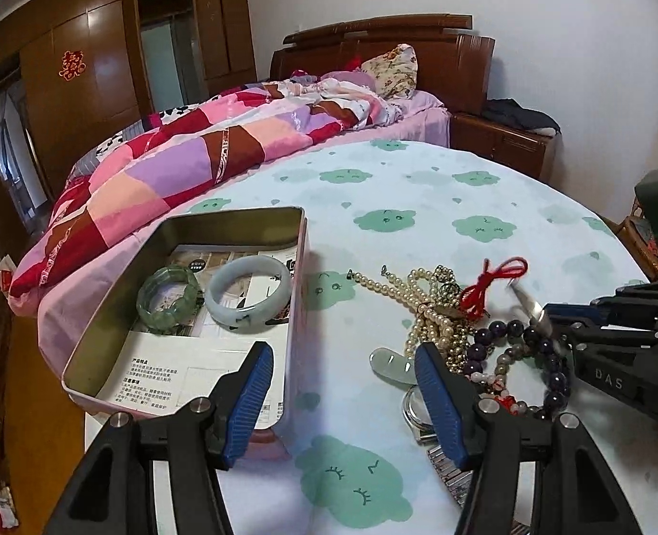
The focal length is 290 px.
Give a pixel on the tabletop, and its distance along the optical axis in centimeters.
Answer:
[412,210], 31.7 centimeters

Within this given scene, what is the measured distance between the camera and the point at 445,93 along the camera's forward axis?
4.397 ft

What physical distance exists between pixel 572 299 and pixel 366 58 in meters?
2.002

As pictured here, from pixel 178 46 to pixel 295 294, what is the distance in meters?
4.144

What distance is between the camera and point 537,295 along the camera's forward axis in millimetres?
202

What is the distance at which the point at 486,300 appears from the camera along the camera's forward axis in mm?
209

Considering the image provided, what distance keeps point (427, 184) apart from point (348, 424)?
30.9cm

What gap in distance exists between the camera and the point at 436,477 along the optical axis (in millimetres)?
118

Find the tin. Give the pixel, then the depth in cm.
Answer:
[102, 323], 16.6 cm

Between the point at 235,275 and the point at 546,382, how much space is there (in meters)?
0.262

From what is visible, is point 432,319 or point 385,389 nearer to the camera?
point 385,389

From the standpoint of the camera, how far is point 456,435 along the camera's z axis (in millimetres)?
65

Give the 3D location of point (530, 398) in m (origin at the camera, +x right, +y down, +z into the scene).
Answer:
(0.127, 0.084, 0.141)

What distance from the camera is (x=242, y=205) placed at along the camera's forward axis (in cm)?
35.9

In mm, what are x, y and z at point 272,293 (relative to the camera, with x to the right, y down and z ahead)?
(-42, 20, 217)

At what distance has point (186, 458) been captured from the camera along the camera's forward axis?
0.176 ft

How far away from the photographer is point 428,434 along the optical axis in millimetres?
136

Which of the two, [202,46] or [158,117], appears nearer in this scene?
[158,117]

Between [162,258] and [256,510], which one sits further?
[162,258]
